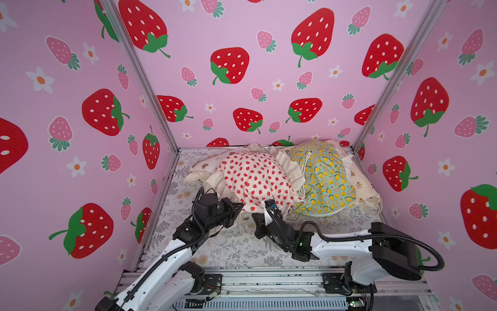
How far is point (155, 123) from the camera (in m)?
1.065
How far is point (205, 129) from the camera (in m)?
1.179
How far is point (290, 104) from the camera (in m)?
1.047
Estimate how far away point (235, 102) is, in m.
1.031
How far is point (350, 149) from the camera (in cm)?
126.4
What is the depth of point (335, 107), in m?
1.063
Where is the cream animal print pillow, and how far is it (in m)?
(366, 195), 0.933 m
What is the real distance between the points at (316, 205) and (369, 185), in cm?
31.9
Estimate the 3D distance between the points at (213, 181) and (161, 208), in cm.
33.0
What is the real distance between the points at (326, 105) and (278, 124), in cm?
28.4
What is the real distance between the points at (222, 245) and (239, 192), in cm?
26.9
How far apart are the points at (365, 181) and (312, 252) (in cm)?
57.7
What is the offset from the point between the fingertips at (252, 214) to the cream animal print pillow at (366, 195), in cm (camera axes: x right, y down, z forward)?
56.2, -5.4, 15.3
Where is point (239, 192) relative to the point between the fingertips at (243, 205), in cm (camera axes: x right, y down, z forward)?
-1.9, -4.9, 2.5
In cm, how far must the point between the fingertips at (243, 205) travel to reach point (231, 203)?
6.0
